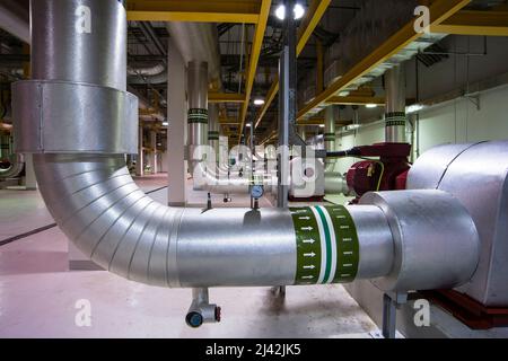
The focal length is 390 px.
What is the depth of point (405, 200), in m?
2.341
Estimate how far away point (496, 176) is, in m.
2.201
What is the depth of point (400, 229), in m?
2.195
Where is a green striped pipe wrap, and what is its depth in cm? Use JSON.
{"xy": [325, 245], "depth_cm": 218.1}
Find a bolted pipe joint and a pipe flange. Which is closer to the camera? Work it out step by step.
Bolted pipe joint: at (201, 309), depth ≈ 222.6 cm
Pipe flange: at (62, 113), depth ≈ 196.1 cm
Compare the depths: 196.1 < 222.6
Closer: pipe flange
